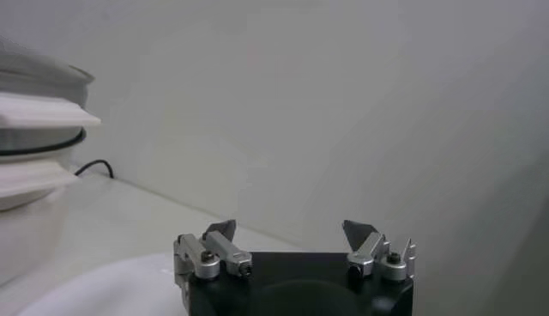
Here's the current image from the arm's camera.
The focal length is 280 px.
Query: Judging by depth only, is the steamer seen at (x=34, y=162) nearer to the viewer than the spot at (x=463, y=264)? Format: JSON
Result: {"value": true}
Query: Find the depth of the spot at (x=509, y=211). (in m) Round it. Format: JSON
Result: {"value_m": 0.52}
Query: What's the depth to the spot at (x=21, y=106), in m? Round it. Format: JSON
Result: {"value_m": 0.21}
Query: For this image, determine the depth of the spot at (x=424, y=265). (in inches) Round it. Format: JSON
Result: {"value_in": 22}
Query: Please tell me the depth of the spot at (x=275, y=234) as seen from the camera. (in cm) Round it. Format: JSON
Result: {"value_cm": 59}
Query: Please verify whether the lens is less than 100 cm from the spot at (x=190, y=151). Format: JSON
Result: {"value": true}
